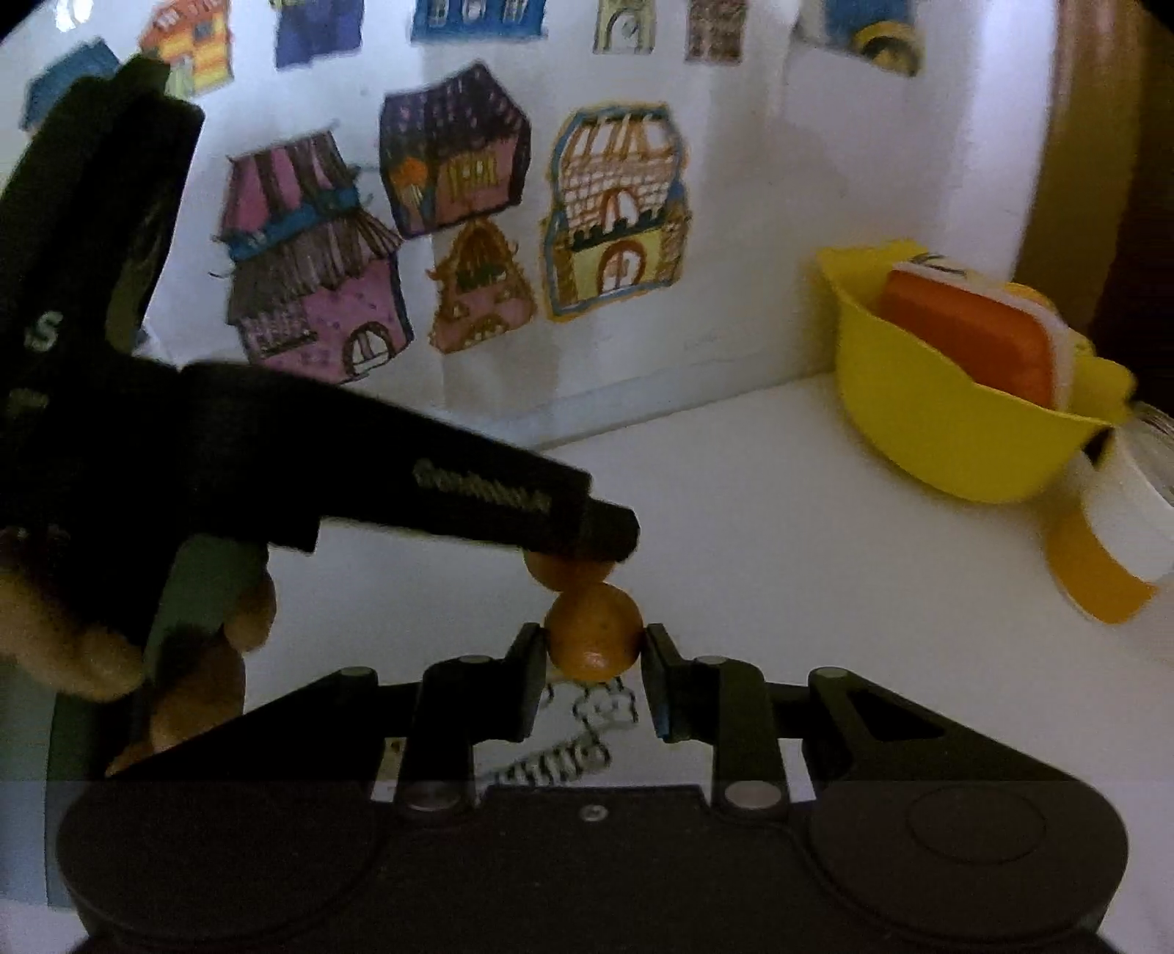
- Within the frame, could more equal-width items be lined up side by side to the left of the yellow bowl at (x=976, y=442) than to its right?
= yes
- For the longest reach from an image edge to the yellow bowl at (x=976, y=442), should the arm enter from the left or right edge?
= left
